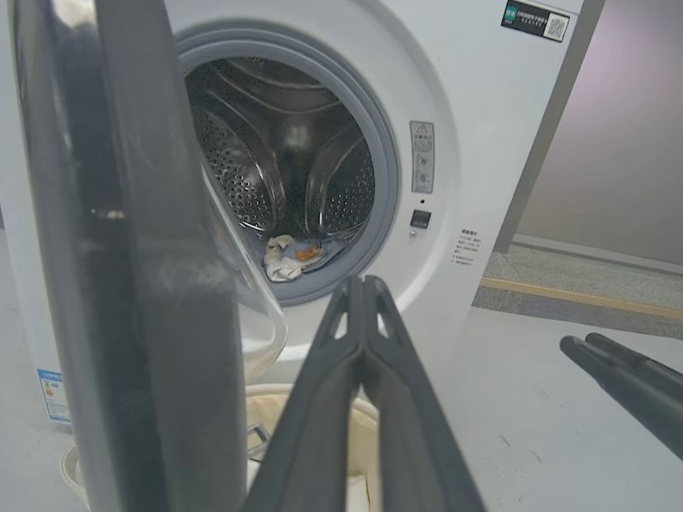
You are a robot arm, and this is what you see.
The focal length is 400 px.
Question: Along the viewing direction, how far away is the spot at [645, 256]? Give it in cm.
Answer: 133.7 centimetres

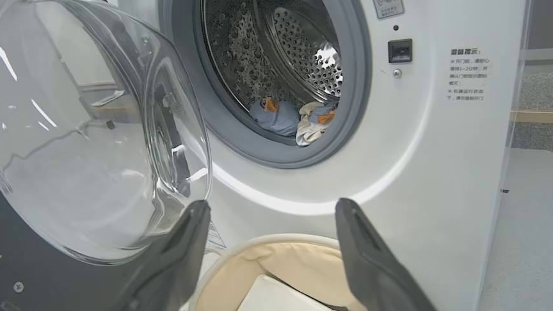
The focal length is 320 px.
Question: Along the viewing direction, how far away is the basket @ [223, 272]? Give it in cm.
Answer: 50.0 centimetres

